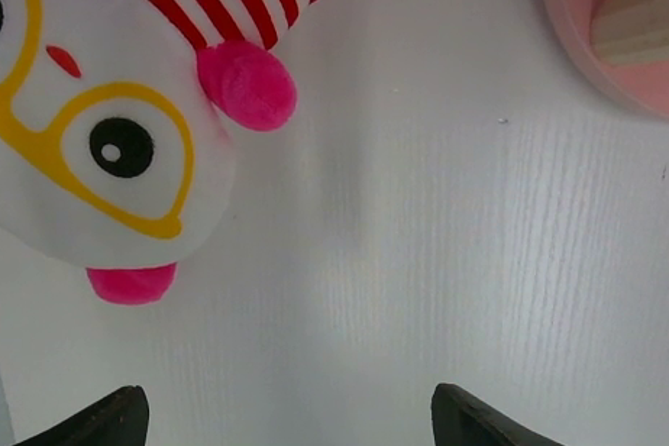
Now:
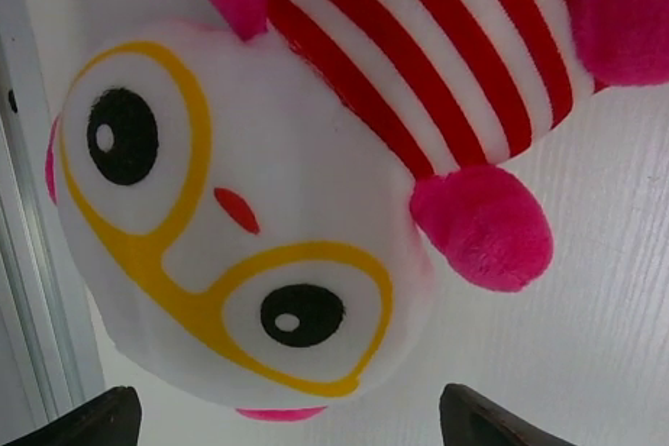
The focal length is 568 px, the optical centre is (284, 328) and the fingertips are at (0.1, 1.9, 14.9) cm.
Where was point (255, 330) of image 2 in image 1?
[87, 161]
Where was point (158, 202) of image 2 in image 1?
[5, 58]
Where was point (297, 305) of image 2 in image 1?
[116, 137]
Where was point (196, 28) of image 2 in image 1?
out of view
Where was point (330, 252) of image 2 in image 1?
[135, 91]
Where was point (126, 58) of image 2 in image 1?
out of view
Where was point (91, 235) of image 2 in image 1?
out of view
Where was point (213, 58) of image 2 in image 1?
out of view
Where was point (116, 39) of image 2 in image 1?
out of view
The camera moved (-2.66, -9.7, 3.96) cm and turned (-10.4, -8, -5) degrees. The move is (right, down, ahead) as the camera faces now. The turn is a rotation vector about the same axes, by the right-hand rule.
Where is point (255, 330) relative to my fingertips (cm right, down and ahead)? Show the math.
In image 1: (87, 161)
Lens distortion: small
Corrected for the turn = (87, 161) rotated by (10.4, 8, 5) degrees = (181, 36)
Shift in y = 36 − 330 = -294 px
Pixels from centre = 36 − 328 = -292 px
Depth = (focal length × move down − pixels from centre × move ahead) ÷ shift = (568 × (-9.7) − (-292) × 3.96) ÷ (-294) = (-5509.6 − (-1156.32)) ÷ (-294) = -4353.28 ÷ (-294) = 14.8 cm
Right of the camera = (x − centre x) × depth ÷ focal length = (255 − 284) × 14.8 ÷ 568 = -0.8 cm
Down from the camera = (y − centre y) × depth ÷ focal length = (330 − 328) × 14.8 ÷ 568 = 0.1 cm
From the fingertips = (right, down, depth) − fingertips = (-0.8, 0.1, 14.8) − (0.1, 1.9, 14.9) = (-0.9, -1.8, -0.1) cm
Between the fingers? maybe
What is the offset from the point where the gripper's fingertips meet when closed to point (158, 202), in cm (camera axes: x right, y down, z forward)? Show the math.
In image 1: (5, 58)
Lens distortion: small
Corrected for the turn = (5, 58) rotated by (10.4, 8, 5) degrees = (103, -84)
Shift in y = -84 − 202 = -286 px
Pixels from centre = -84 − 328 = -412 px
Depth = (focal length × move down − pixels from centre × move ahead) ÷ shift = (568 × (-9.7) − (-412) × 3.96) ÷ (-286) = (-5509.6 − (-1631.52)) ÷ (-286) = -3878.08 ÷ (-286) = 13.6 cm
Right of the camera = (x − centre x) × depth ÷ focal length = (158 − 284) × 13.6 ÷ 568 = -3.0 cm
Down from the camera = (y − centre y) × depth ÷ focal length = (202 − 328) × 13.6 ÷ 568 = -3.0 cm
From the fingertips = (right, down, depth) − fingertips = (-3.0, -3.0, 13.6) − (0.1, 1.9, 14.9) = (-3.1, -4.9, -1.3) cm
Between the fingers? no
